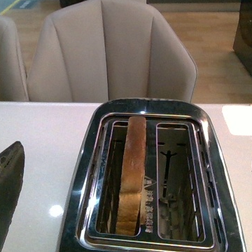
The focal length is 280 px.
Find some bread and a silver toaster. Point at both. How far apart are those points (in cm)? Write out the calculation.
Bread: pixel (133, 171), depth ~ 24.3 cm
Silver toaster: pixel (213, 199), depth ~ 25.4 cm
Offset across the image ~ 8.0 cm
Depth offset = 25.4 - 24.3 = 1.1 cm
Total distance = sqrt(offset across the image**2 + depth offset**2) = sqrt(8.0**2 + 1.1**2) = 8.1 cm
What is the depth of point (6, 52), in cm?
77.3
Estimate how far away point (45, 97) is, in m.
0.795
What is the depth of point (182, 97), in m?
0.859
